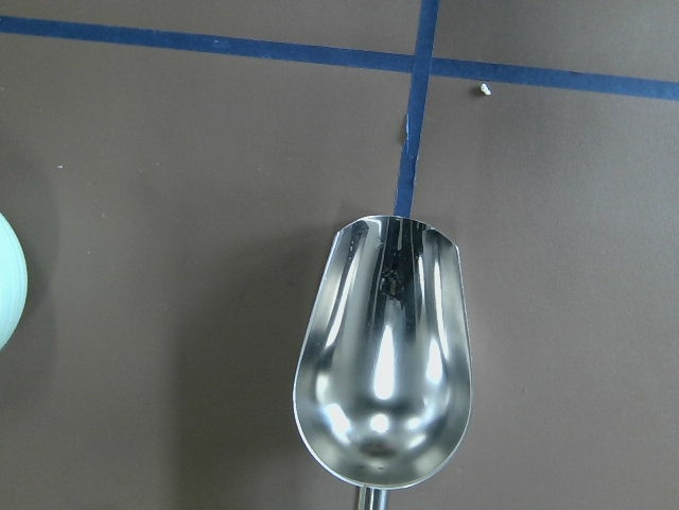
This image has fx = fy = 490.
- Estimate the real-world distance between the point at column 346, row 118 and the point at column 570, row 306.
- Approximately 6.9 inches
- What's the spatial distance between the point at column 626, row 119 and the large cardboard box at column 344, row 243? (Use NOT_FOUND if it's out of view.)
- NOT_FOUND
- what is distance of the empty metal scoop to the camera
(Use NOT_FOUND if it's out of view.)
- Approximately 11.0 inches
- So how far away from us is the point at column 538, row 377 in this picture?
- Approximately 11.8 inches
